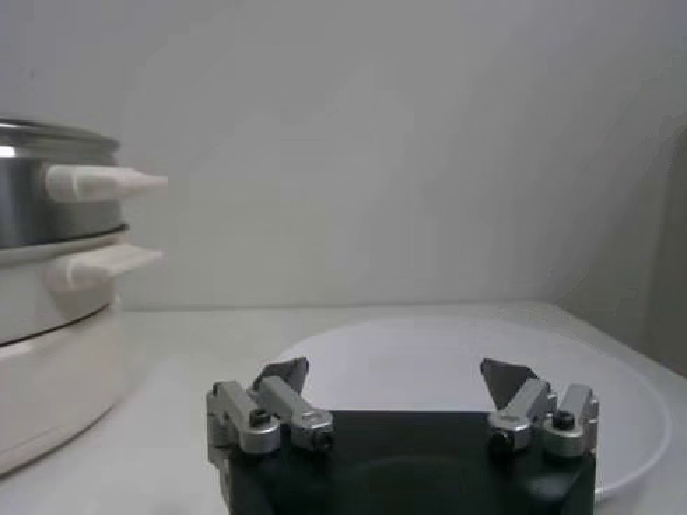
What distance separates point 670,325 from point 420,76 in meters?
0.612

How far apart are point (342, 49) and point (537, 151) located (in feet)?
1.089

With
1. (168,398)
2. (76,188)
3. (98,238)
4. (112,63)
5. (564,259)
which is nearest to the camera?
(76,188)

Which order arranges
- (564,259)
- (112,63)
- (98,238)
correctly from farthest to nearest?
1. (564,259)
2. (112,63)
3. (98,238)

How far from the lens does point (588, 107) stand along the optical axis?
2.263ft

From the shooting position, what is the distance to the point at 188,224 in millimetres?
699

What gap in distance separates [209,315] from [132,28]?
404 mm

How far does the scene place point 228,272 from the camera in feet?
2.353

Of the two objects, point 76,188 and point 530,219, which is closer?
point 76,188

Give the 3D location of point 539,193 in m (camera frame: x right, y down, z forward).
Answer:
(0.310, -0.101, 0.714)

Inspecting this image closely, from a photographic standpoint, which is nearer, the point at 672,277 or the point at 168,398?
the point at 168,398

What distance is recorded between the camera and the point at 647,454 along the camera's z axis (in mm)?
275

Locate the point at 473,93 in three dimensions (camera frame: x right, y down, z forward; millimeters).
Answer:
(193, -244, 678)

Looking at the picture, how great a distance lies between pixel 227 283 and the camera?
0.721 metres

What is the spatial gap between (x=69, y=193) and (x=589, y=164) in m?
0.699

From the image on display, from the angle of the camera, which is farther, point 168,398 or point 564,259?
point 564,259

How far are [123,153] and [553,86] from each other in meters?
0.635

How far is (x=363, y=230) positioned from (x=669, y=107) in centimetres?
52.2

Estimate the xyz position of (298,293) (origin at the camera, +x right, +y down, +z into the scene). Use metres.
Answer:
(-0.069, 0.056, 0.729)

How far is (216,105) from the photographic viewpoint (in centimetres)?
66.4

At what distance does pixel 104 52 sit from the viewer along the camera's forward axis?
0.645 metres

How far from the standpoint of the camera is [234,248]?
710 millimetres

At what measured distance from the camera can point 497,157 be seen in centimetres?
69.9
